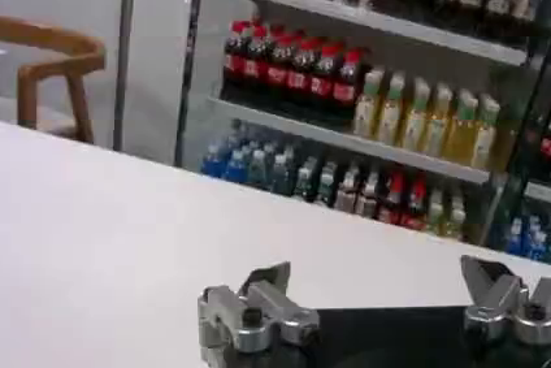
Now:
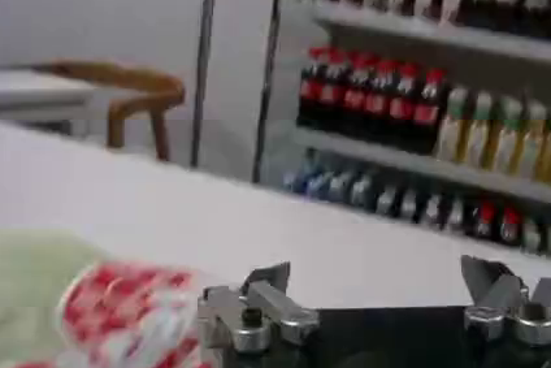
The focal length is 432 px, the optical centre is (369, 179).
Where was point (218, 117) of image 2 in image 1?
[143, 81]
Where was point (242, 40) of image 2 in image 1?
[168, 4]
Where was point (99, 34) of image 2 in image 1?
out of view
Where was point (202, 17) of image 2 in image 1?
out of view
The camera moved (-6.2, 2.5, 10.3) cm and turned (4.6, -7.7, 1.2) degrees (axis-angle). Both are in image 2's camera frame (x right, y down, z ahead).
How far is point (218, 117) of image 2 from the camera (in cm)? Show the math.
In image 1: (143, 81)
Lens distortion: small
With the camera's turn undone = (143, 81) rotated by (-4.6, 7.7, -1.2) degrees = (214, 125)
Shift in y = 125 - 117 = 8 px, too small to triangulate
Depth ≈ 200.9 cm
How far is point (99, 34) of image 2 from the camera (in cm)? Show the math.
In image 1: out of view, so can't triangulate
Depth ≈ 205.4 cm
